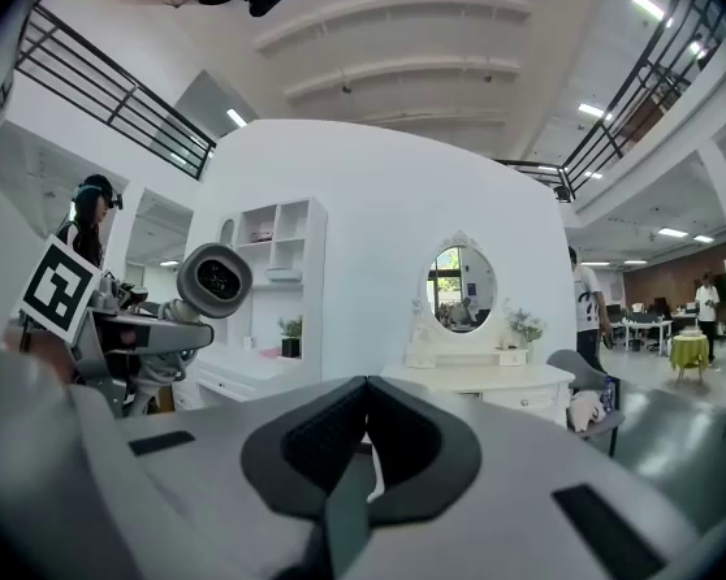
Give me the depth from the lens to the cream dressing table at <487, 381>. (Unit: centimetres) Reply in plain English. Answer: Relative to the camera, the cream dressing table at <487, 381> sits at a depth of 78.5 centimetres.
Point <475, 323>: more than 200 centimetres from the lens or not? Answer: No.
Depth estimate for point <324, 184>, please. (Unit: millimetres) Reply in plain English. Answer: From where the picture was taken, point <324, 184> is about 1535 millimetres away.
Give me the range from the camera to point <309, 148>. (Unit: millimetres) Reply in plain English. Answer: The estimated depth of point <309, 148> from the camera is 1636 millimetres.
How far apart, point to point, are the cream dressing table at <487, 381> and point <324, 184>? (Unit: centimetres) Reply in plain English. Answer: Taking depth into account, the cream dressing table at <487, 381> and point <324, 184> are 178.5 centimetres apart.
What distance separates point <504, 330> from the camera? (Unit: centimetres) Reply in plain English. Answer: From the viewpoint of this photo, point <504, 330> is 106.8 centimetres away.
